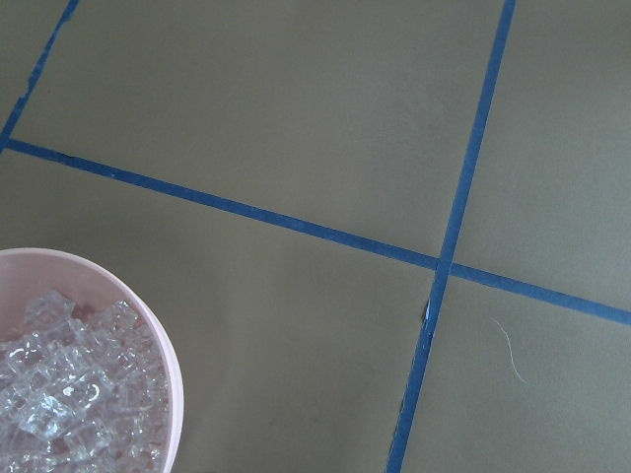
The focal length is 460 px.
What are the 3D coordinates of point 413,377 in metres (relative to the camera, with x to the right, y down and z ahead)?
(0.072, 0.106, 0.339)

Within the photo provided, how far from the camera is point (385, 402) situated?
1.103 feet

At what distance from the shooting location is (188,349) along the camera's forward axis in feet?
1.157

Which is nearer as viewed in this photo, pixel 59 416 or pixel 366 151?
pixel 59 416

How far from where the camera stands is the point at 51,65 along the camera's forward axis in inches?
16.76

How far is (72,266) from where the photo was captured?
0.935 ft

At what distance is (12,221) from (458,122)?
390mm

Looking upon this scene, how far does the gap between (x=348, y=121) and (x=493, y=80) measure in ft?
0.431

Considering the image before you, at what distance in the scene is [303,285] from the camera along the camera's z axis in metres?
0.361

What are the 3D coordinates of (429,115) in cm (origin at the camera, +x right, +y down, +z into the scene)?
(9.7, -10.2, 39.1)

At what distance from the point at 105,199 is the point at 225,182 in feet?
0.338

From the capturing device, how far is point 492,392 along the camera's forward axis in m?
0.334

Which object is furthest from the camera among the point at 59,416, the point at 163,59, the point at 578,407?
the point at 163,59

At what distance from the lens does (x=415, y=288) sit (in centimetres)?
35.5

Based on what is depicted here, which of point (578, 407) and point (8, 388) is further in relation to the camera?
point (578, 407)

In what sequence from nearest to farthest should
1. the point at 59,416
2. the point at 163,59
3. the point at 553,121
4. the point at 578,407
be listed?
the point at 59,416 < the point at 578,407 < the point at 553,121 < the point at 163,59

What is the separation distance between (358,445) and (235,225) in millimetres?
194

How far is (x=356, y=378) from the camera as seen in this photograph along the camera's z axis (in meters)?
0.341

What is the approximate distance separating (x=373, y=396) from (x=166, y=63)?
1.118 ft

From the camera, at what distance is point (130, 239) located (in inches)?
14.89

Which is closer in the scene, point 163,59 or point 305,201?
point 305,201

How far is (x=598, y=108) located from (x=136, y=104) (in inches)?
15.80

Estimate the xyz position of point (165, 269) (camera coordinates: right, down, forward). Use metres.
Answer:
(-0.123, 0.028, 0.370)
